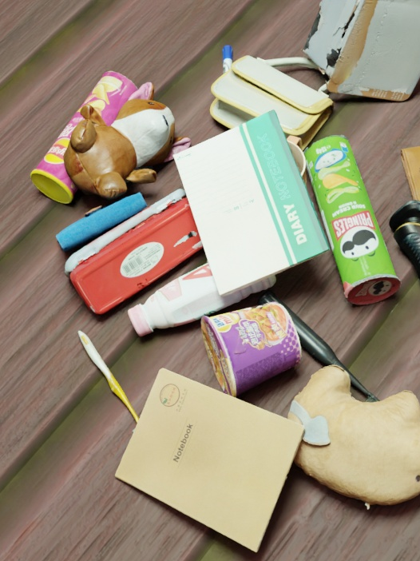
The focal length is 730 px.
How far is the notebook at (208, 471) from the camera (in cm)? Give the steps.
Endpoints: (134, 428), (282, 491)
Physical size ≈ 18.8 cm
Size in the image = sqrt((282 - 134)^2 + (491 - 428)^2) = 161 px
Depth = focal length * physical size / size in the image = 730 * 18.8 / 161 = 85.2 cm
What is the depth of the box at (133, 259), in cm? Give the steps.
Endpoints: (76, 291), (193, 217)
Physical size ≈ 19.4 cm
Size in the image = sqrt((193 - 76)^2 + (291 - 217)^2) = 138 px
Depth = focal length * physical size / size in the image = 730 * 19.4 / 138 = 102.6 cm
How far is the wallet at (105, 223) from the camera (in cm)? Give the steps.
Endpoints: (58, 244), (143, 196)
Physical size ≈ 13.8 cm
Size in the image = sqrt((143 - 58)^2 + (244 - 196)^2) = 98 px
Depth = focal length * physical size / size in the image = 730 * 13.8 / 98 = 102.8 cm
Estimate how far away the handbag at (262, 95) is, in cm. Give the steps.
Endpoints: (212, 84), (328, 117)
Physical size ≈ 18.2 cm
Size in the image = sqrt((328 - 212)^2 + (117 - 84)^2) = 121 px
Depth = focal length * physical size / size in the image = 730 * 18.2 / 121 = 109.8 cm
